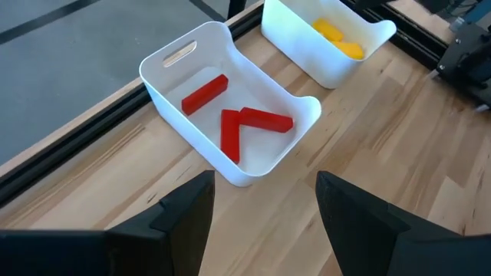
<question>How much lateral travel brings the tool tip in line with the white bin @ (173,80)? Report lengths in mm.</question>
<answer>117 millimetres left</answer>
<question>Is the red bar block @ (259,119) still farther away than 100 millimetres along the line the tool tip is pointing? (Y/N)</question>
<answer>Y</answer>
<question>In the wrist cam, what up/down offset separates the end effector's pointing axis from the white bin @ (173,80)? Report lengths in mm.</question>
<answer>15 millimetres up</answer>
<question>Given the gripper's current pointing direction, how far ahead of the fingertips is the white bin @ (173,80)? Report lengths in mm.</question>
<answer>266 millimetres</answer>
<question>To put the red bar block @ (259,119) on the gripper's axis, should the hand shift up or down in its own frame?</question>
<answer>down</answer>
